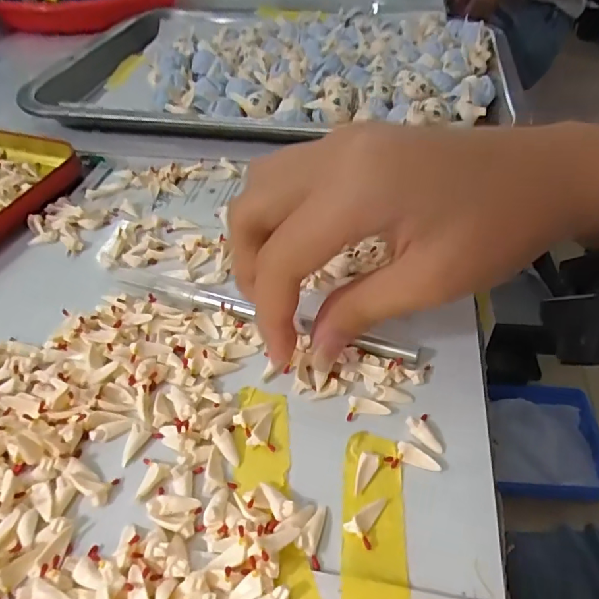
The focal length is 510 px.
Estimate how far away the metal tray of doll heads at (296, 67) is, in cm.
41.6
